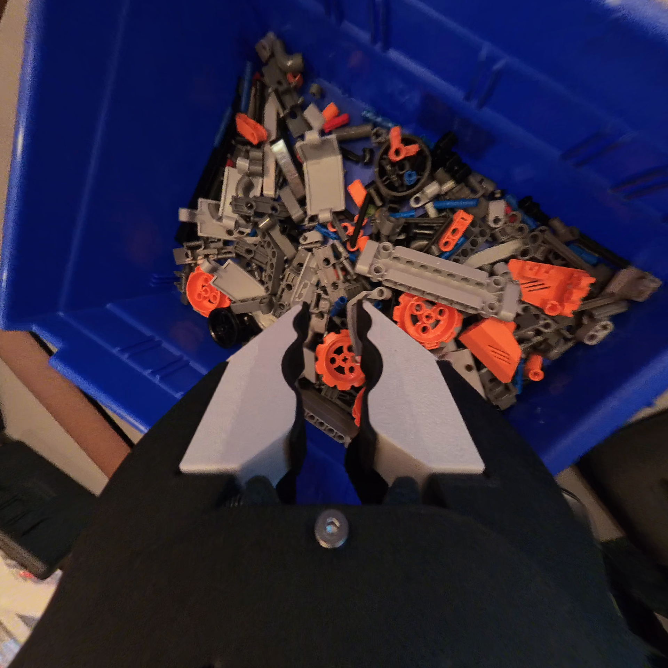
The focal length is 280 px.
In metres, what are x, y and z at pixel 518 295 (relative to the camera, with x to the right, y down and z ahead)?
(0.106, -0.022, 0.161)

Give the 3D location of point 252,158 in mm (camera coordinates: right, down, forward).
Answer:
(-51, -111, 177)

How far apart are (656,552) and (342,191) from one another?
12.10 inches

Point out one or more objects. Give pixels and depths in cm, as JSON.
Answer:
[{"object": "orange gear", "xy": [340, 359], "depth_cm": 18.6}, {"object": "bin", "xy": [108, 181], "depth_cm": 14.7}, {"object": "long grey beam", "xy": [434, 278], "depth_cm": 16.4}]

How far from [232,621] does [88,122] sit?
0.187 meters

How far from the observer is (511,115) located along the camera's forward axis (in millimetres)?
110

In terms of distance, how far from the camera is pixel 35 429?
27.6 centimetres

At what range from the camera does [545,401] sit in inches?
6.59

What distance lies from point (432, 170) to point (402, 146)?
0.080 ft

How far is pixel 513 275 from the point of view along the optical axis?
0.539 ft

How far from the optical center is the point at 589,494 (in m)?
0.200

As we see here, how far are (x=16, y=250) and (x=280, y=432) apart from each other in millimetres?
163

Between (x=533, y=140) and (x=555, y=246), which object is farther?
(x=555, y=246)

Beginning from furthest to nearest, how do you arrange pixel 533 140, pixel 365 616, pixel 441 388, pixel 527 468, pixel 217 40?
pixel 217 40 > pixel 533 140 > pixel 441 388 > pixel 527 468 > pixel 365 616

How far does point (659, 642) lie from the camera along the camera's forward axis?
1.151ft

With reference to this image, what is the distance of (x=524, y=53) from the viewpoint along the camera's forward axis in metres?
0.086

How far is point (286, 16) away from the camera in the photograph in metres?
0.138

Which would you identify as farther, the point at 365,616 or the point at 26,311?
the point at 26,311
